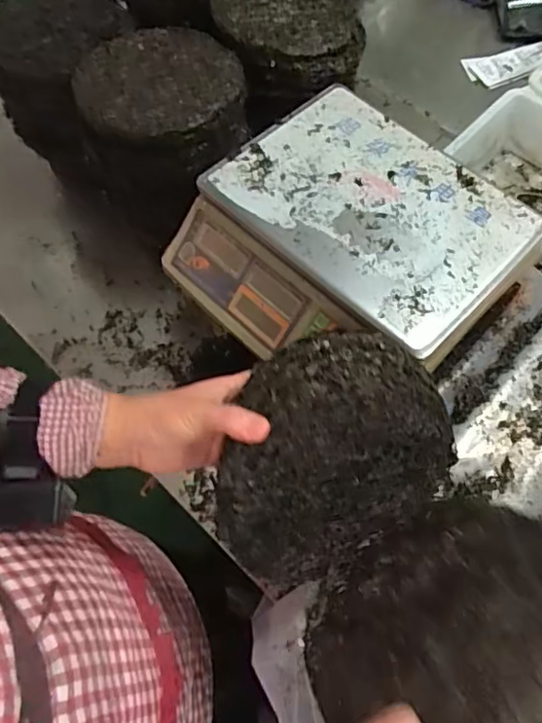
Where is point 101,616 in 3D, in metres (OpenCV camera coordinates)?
(-0.120, 0.190, 0.450)

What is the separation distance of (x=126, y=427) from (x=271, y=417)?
114mm

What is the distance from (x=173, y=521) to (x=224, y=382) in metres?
0.929

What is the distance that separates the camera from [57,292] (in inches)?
35.64

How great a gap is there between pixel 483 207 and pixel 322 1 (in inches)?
18.43

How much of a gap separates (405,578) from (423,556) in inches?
0.87

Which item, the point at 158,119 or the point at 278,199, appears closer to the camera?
the point at 278,199

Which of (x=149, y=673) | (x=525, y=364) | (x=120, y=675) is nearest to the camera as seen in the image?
(x=120, y=675)

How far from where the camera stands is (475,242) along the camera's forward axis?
551 millimetres

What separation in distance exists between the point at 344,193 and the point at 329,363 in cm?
26.1

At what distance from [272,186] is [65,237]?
471mm

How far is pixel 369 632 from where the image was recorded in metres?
0.388

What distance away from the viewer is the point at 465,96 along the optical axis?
1.087m

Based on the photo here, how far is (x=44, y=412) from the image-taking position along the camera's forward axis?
1.396 ft

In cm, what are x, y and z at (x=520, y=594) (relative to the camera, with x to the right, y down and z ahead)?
(16.7, 15.4, 34.7)

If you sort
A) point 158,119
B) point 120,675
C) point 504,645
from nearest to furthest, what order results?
point 504,645 < point 120,675 < point 158,119

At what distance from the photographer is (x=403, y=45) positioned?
125.3 centimetres

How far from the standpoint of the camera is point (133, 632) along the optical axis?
48.9 cm

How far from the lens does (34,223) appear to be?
0.979 m

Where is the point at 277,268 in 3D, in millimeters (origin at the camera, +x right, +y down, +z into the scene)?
(12, -102, 595)

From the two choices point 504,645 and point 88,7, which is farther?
point 88,7

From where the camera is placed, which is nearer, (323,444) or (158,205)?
(323,444)

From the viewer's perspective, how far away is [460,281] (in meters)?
0.532
